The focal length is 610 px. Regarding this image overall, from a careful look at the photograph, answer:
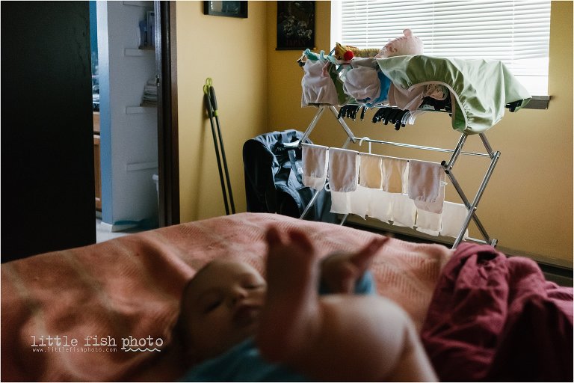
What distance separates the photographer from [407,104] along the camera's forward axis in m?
2.61

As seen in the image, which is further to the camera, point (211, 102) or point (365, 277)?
point (211, 102)

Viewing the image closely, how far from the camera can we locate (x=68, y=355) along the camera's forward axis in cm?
107

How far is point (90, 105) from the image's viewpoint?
2473 mm

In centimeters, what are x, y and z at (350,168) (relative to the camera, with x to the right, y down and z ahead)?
(32, -11, 306)

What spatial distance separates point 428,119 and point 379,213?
2.08ft

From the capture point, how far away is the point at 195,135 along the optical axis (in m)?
3.77

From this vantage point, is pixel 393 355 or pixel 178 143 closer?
pixel 393 355

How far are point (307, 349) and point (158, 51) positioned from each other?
335 centimetres

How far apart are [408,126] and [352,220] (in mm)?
722

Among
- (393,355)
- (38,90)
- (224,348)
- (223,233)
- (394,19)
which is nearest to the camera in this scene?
(393,355)

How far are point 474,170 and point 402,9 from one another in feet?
3.45

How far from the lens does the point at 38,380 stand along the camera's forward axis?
1.01 m

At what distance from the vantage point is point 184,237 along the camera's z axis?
1.62 m

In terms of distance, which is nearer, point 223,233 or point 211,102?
point 223,233

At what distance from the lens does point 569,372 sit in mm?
865

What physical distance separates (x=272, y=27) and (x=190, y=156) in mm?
1083

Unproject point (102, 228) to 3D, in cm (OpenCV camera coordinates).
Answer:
(-120, 24, 397)

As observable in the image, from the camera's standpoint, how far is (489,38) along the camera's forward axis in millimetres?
3211

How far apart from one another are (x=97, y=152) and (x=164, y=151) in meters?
0.68

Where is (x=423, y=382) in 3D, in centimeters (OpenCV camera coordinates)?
(14, 19, 62)

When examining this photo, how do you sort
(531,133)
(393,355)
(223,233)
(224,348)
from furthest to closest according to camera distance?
(531,133) → (223,233) → (224,348) → (393,355)

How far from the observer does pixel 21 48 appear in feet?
7.40
